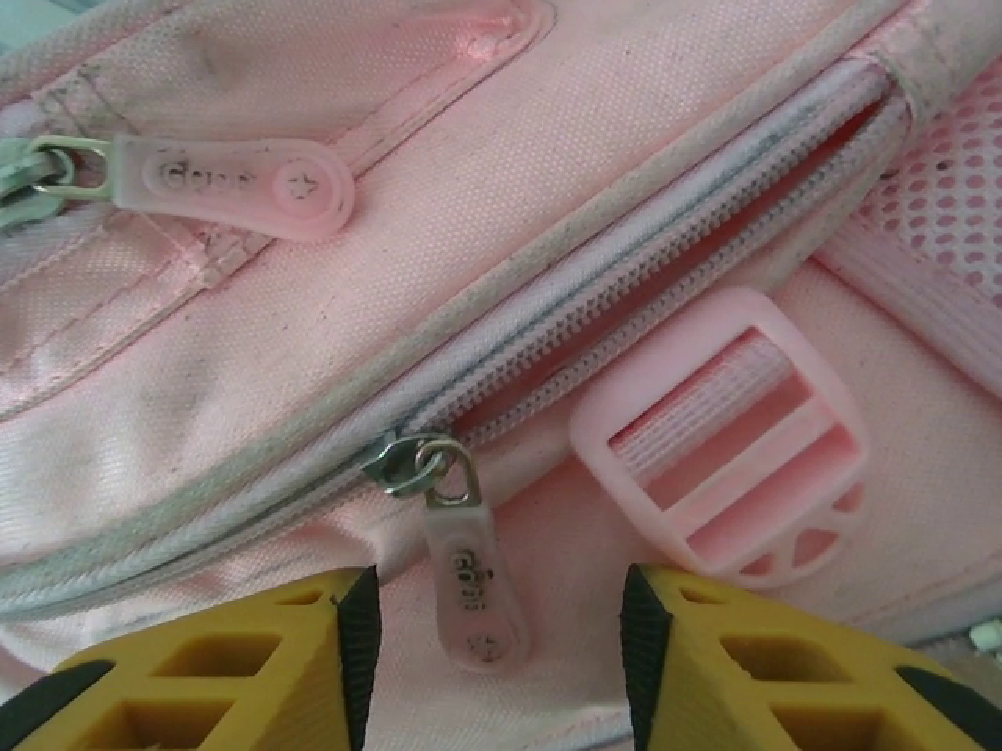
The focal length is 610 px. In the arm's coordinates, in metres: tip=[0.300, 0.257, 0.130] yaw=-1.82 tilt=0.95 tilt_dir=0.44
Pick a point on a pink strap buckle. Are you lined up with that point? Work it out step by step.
Pink strap buckle: pixel (722, 441)
Where the gripper would land if lowered vertically: (513, 605)
Offset right in the image ≈ 0.031 m
Offset up in the image ≈ 0.023 m
Image right, in the arm's axes = (cos(yaw), sin(yaw)) = (cos(-1.82), sin(-1.82)) = (-0.247, -0.969)
Image up, in the arm's axes = (-sin(yaw), cos(yaw)) = (0.969, -0.247)
Move = offset right × image right + offset up × image up = 0.031 × (-0.247, -0.969) + 0.023 × (0.969, -0.247) = (0.015, -0.036) m
Goal = tip + move = (0.300, 0.257) + (0.015, -0.036) = (0.315, 0.221) m
Length of the move = √(0.015² + (-0.036)²) = 0.039 m
Lined up (within 0.02 m)? 0.039 ≥ 0.02, so no
